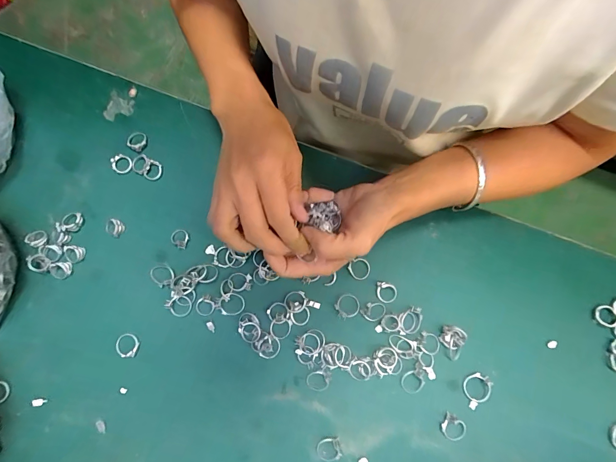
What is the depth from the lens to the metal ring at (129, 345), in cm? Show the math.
Opposite edges: (114, 345), (139, 345)
Real span across the view ≈ 2.4 cm
Span in pixels = 139 - 114 = 25 px
Focal length ≈ 330 px
Distance from the camera = focal length · real span / span in pixels = 330 · 2.4 / 25 = 31.7 cm
